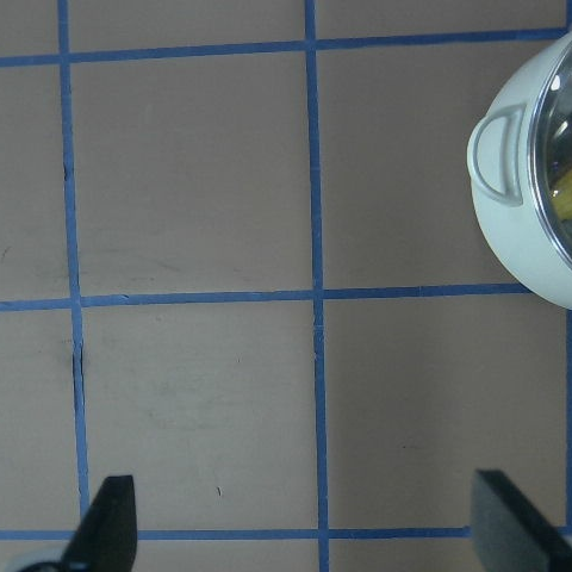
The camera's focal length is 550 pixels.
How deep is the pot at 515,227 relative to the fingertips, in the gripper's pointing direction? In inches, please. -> 10.7
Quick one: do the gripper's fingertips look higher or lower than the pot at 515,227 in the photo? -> lower
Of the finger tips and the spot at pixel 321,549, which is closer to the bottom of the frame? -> the spot at pixel 321,549
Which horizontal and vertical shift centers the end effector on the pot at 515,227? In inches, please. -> right by 7.3 and up by 3.0
